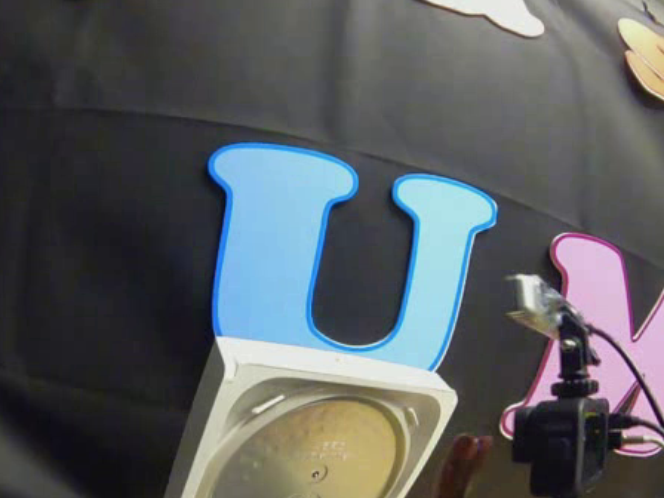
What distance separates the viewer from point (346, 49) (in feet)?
1.823

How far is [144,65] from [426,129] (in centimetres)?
33.8

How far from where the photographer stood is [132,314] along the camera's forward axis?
0.495 metres

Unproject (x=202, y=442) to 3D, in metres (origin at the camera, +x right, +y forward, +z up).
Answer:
(-0.080, 0.273, -0.141)

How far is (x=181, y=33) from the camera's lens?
0.529 meters

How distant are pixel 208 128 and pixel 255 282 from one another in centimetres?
20.6

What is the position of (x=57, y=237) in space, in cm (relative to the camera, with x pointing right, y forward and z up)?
(-31.1, 48.5, 2.7)

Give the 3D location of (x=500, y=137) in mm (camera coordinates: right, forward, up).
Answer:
(220, 564, 167)

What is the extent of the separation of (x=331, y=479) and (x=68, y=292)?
0.377 meters

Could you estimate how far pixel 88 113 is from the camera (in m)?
0.498

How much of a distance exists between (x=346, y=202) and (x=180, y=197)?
0.594 ft

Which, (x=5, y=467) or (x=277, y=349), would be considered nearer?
(x=277, y=349)

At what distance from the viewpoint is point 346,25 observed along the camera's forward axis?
56.3 centimetres

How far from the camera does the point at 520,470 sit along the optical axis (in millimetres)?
552

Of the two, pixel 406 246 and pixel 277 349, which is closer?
pixel 277 349

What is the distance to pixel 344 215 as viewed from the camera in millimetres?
526

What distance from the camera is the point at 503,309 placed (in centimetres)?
54.6

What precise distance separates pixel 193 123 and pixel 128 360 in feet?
1.067

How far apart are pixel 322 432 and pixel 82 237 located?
0.364 meters

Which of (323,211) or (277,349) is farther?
(323,211)

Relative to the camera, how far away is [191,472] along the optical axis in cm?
27.2
